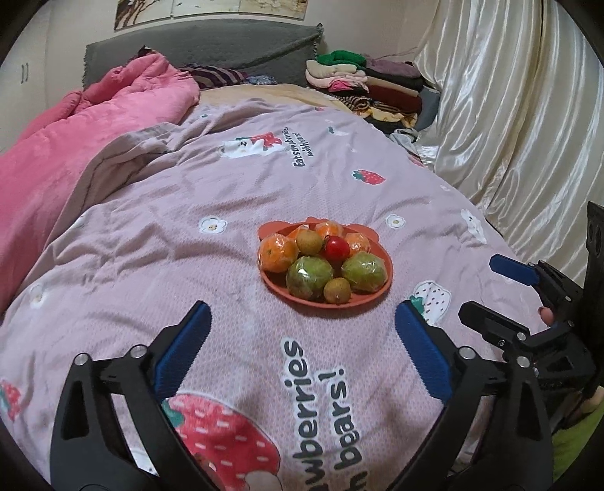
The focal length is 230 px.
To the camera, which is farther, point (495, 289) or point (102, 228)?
point (495, 289)

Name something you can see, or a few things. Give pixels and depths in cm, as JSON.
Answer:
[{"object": "red tomato", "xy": [337, 247], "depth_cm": 25.1}, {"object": "orange plate", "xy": [372, 299], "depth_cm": 22.5}, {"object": "pink bedspread", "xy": [159, 242], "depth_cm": 23.5}]

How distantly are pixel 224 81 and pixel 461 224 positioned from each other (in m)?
1.608

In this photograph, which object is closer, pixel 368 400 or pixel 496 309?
pixel 368 400

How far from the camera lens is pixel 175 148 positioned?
16.39 inches

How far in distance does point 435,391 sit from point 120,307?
0.823 feet

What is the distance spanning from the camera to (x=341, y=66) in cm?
133.3

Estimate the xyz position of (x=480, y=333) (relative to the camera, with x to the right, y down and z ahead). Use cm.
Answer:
(11.3, 5.8, 10.6)

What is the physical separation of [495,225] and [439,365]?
167.4cm

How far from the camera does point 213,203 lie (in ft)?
0.941

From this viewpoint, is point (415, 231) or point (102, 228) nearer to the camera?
point (102, 228)

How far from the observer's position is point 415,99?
1.451 metres

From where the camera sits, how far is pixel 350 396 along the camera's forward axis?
0.169m

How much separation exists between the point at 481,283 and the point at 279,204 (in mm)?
346

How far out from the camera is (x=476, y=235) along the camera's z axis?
0.379 metres

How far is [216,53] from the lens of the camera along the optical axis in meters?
1.319

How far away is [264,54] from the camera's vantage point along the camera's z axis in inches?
56.43

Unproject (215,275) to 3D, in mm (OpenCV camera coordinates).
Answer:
(-92, 36, 236)
